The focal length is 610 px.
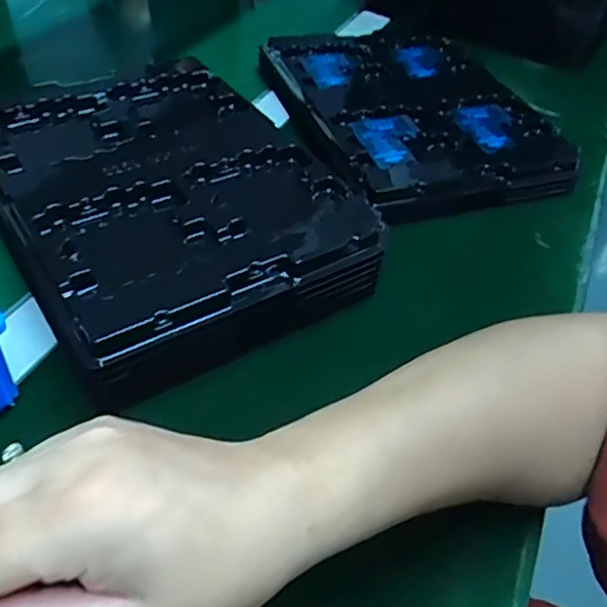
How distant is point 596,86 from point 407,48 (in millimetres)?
227

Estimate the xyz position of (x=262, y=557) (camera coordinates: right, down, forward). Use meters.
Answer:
(-0.012, 0.078, 0.186)

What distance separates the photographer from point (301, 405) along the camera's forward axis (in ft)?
1.727

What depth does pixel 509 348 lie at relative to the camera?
0.956ft

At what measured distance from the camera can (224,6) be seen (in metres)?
1.221

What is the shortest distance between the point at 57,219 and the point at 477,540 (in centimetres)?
31.1

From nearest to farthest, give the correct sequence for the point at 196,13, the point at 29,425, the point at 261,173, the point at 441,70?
1. the point at 29,425
2. the point at 261,173
3. the point at 441,70
4. the point at 196,13

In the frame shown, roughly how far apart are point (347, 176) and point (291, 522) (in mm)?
353

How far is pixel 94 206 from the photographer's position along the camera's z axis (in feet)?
1.304

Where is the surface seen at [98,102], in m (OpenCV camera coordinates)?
(-0.166, -0.163, 0.493)

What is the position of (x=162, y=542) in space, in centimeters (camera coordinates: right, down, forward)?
(-3.9, 6.6, 16.9)

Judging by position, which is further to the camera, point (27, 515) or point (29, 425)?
point (29, 425)

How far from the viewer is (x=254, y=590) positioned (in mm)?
182

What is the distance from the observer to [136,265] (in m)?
0.375

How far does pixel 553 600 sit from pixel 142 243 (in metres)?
0.460

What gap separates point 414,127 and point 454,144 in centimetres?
4.0

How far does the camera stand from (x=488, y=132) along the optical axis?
0.555 meters

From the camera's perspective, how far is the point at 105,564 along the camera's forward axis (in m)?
0.166

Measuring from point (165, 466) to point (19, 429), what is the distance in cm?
20.8

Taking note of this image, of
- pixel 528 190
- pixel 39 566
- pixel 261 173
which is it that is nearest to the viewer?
pixel 39 566

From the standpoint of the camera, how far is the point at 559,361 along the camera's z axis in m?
0.280

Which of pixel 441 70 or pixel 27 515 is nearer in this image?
pixel 27 515

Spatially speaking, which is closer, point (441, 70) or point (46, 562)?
point (46, 562)
